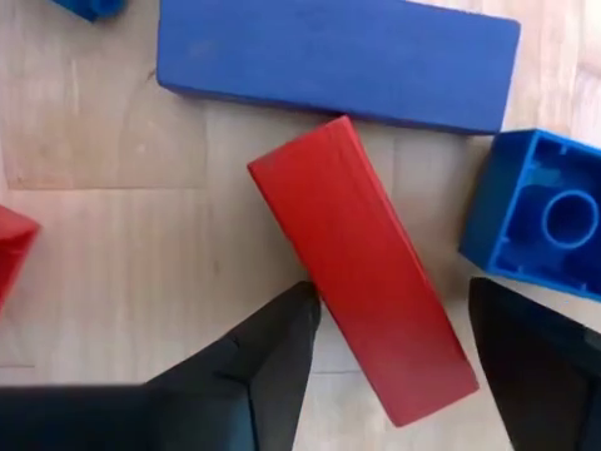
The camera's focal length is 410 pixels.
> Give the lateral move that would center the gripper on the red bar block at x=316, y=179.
1.6 centimetres left
